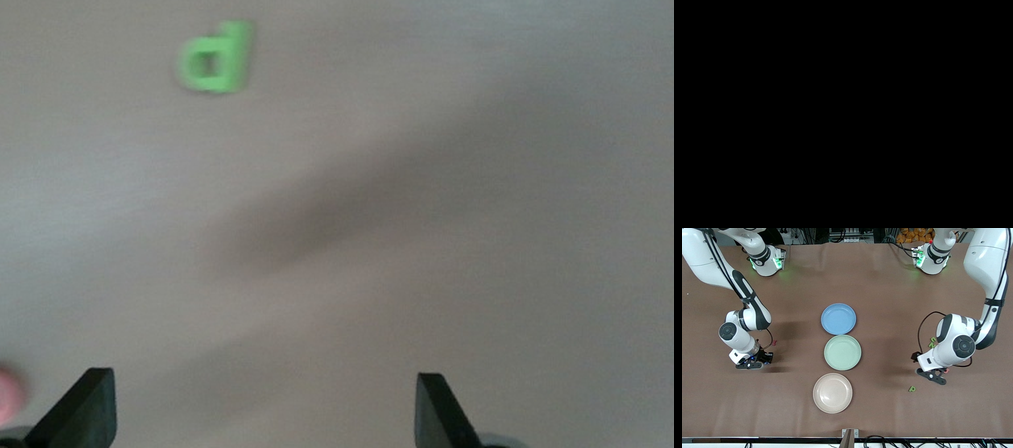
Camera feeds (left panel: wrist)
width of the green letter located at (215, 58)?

~3.2cm.

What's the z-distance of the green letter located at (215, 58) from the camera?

~24.1cm.

